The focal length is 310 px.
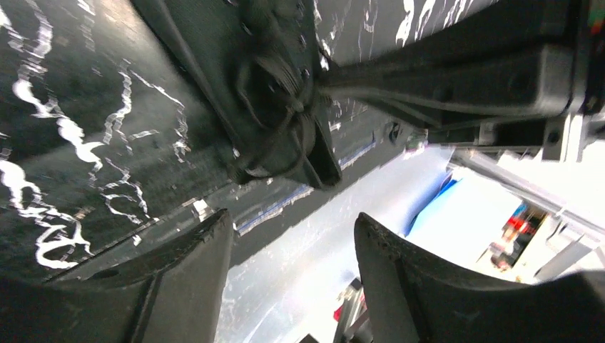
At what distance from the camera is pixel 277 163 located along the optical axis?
199mm

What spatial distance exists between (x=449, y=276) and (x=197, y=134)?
189 mm

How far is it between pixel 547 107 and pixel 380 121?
0.291m

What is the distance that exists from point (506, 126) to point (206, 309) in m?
0.169

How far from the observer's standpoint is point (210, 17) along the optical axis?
145 mm

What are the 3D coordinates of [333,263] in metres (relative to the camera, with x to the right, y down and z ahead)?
(0.069, 0.166, 0.579)

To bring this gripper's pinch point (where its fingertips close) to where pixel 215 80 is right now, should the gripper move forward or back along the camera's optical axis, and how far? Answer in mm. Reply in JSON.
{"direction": "forward", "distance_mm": 18}

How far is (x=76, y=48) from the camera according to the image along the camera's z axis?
0.144 m

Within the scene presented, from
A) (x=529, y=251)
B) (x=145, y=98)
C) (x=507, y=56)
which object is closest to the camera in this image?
(x=507, y=56)

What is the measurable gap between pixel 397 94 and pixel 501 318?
13.3 centimetres

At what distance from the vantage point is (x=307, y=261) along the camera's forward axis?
19.16 inches

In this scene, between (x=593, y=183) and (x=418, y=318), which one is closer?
(x=418, y=318)

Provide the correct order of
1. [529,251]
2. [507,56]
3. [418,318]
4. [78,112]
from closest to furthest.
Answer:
[418,318] → [507,56] → [78,112] → [529,251]

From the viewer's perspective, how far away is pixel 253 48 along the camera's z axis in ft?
0.516

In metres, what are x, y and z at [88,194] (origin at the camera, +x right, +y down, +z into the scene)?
(-0.127, 0.012, 0.185)

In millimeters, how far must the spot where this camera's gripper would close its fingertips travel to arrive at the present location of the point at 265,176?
68

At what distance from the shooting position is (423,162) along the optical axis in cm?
62.4

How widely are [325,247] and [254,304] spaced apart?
0.143 meters

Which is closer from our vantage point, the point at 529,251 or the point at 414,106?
the point at 414,106

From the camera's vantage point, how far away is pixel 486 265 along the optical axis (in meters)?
2.675

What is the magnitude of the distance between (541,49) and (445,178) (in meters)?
0.800

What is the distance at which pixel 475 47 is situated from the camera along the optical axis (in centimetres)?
13.1

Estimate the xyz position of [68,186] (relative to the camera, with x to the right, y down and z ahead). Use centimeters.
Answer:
(-13.1, 0.7, 17.5)

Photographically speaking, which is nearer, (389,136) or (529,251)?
(389,136)

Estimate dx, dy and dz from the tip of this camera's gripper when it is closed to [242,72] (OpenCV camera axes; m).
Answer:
(-0.027, -0.072, 0.015)

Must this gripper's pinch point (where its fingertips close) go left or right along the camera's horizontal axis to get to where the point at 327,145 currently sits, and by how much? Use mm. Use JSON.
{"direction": "right", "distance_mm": 23}

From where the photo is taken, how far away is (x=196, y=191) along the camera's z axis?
0.245 metres
